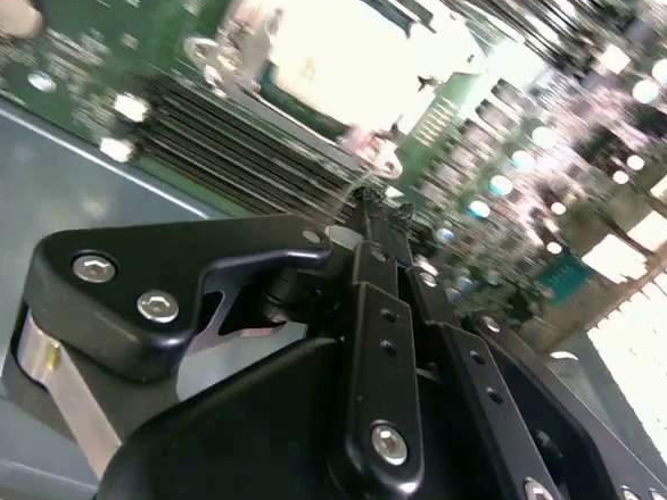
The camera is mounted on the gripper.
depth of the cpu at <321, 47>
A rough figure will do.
17 centimeters
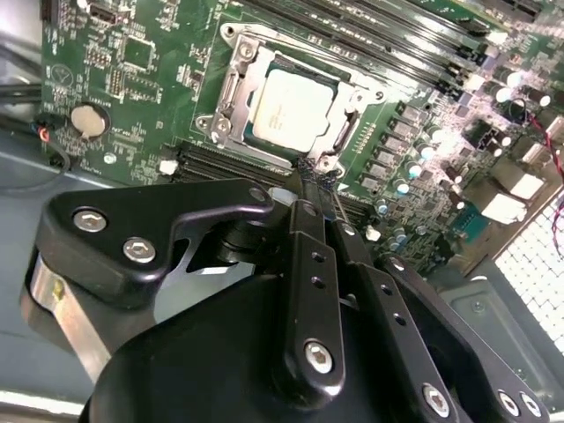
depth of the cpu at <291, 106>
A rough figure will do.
20 centimeters
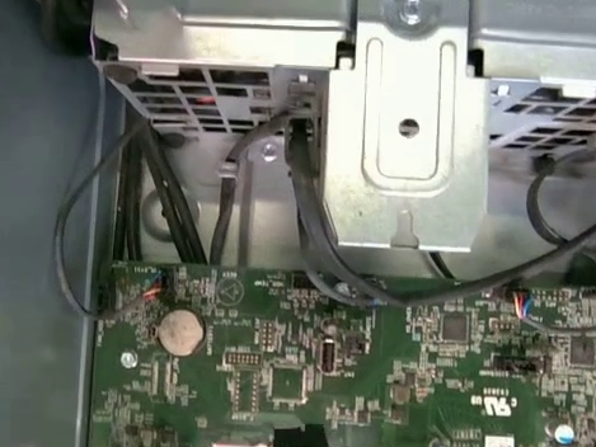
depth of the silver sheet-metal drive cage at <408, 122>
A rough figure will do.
15 centimeters
